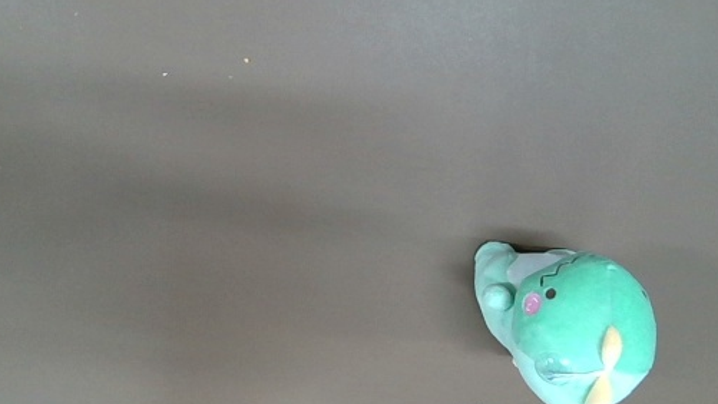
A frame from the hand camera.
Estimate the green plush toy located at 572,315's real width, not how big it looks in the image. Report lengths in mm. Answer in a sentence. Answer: A gripper closing on the green plush toy located at 572,315 needs an opening of about 107 millimeters.
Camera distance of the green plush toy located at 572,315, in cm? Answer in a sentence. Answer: The z-distance from the camera to the green plush toy located at 572,315 is 39.4 centimeters.
